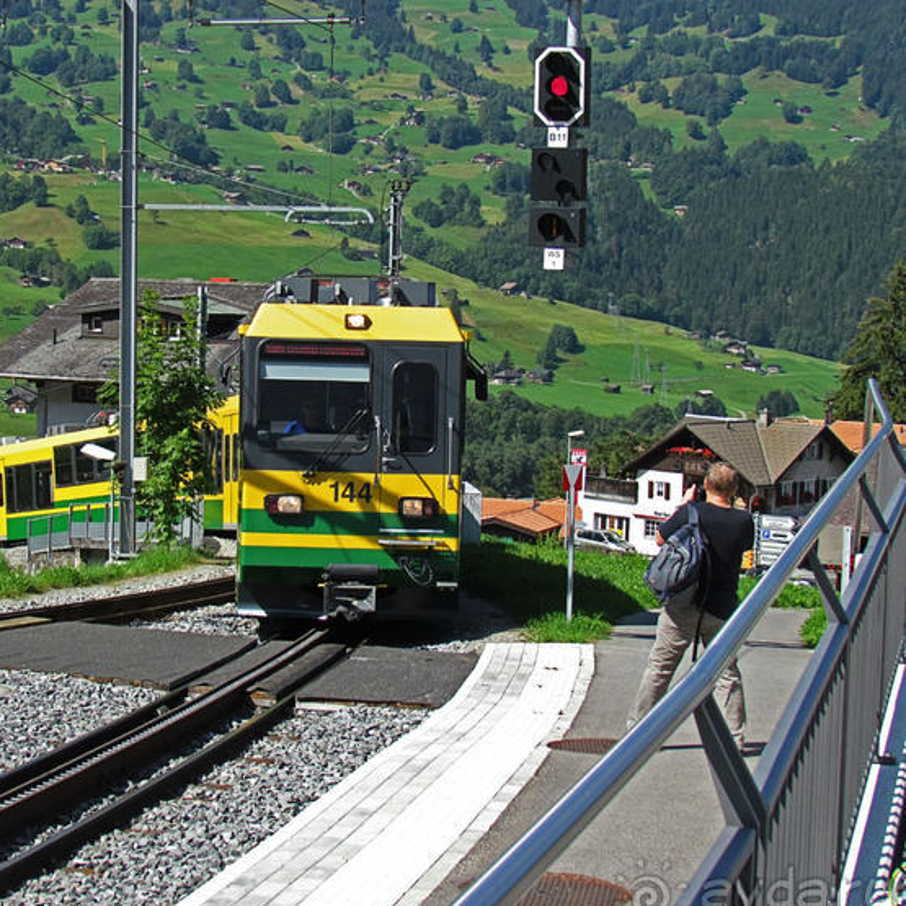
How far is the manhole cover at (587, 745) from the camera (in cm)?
920.3
